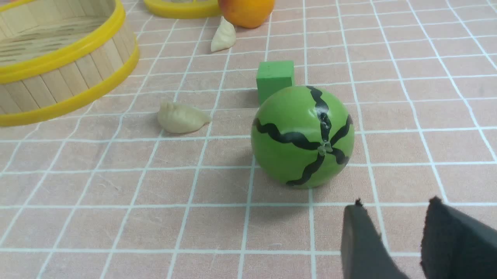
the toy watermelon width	7.3 cm
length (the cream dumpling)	4.9 cm
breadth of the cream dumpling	2.9 cm
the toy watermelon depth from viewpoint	23.0 cm
